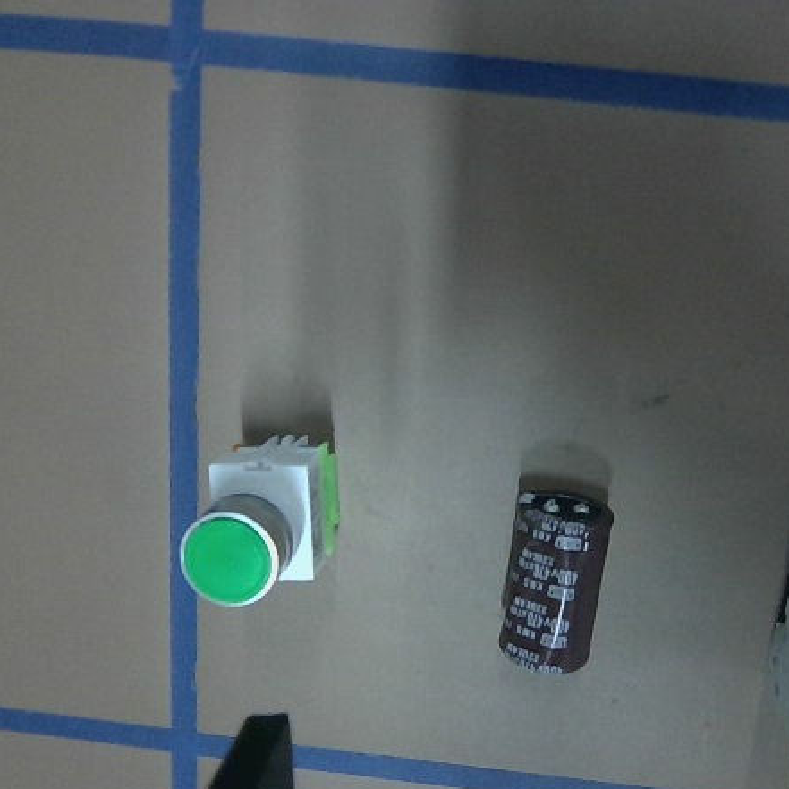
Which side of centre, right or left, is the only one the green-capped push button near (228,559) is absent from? right
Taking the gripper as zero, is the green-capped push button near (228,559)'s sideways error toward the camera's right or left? left
